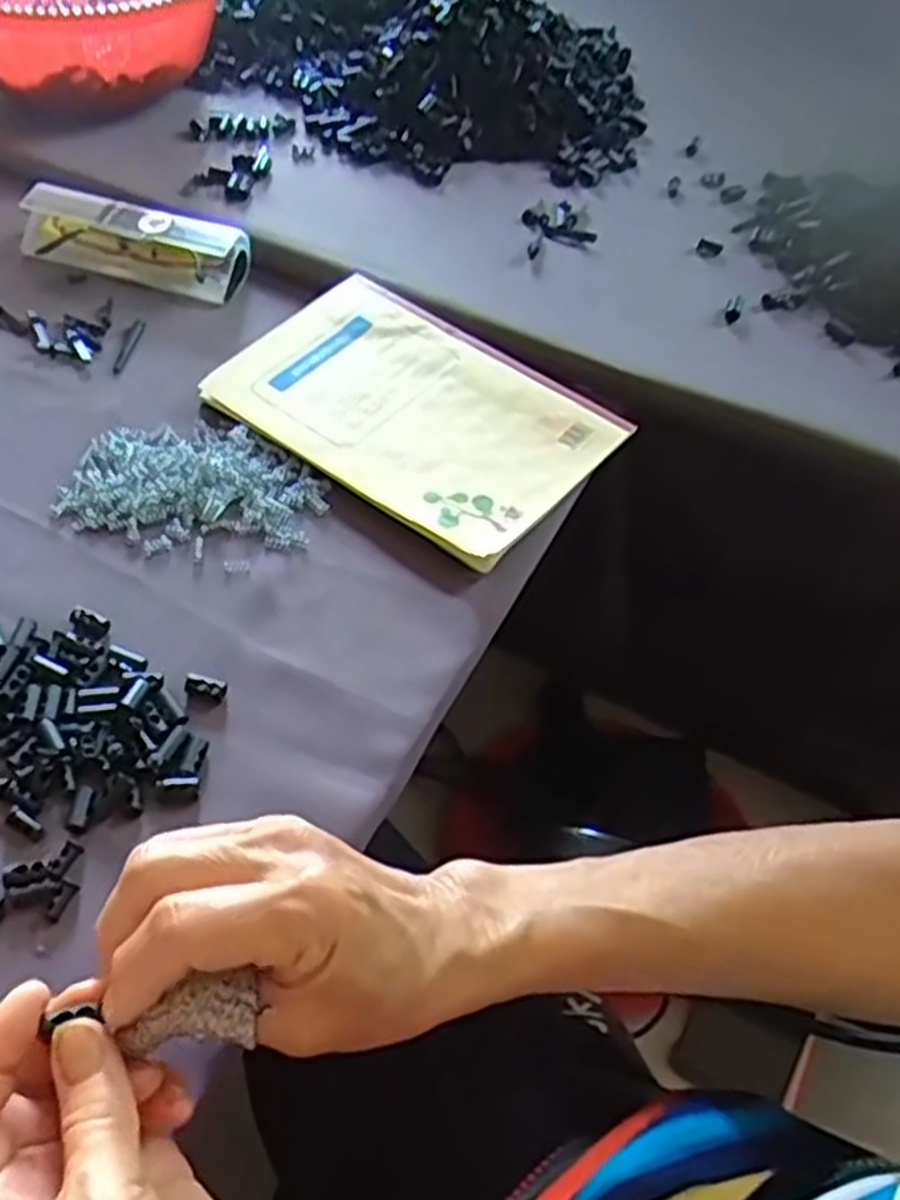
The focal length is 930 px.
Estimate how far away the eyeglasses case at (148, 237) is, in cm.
61.8
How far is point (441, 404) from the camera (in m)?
0.521
